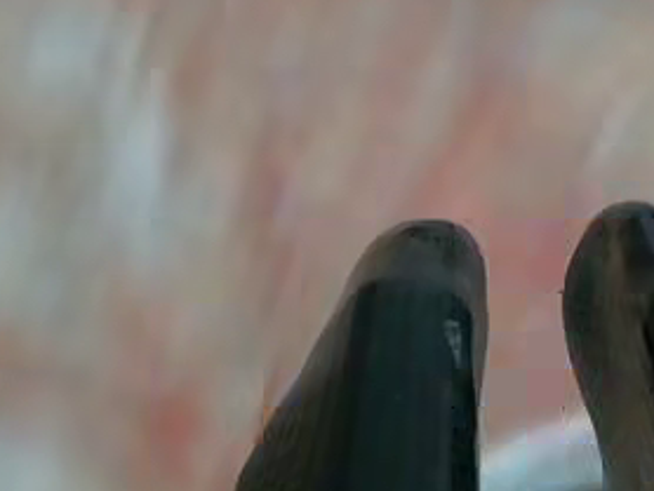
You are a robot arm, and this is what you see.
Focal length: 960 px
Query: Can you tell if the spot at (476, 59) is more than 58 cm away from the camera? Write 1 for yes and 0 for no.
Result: 0
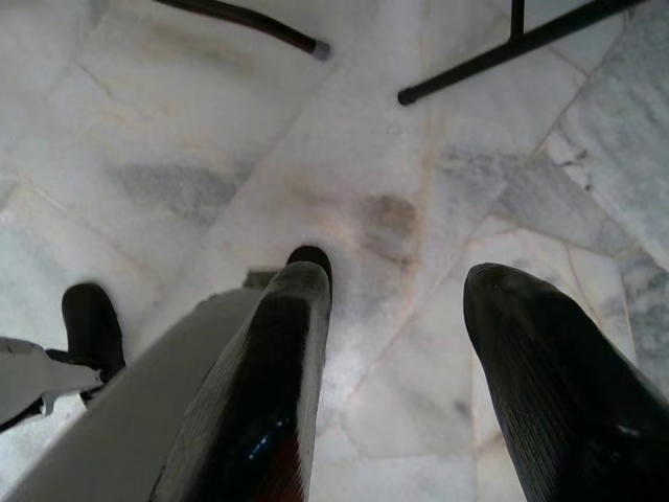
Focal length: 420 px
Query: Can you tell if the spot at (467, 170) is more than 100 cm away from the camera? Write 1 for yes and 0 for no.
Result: 0
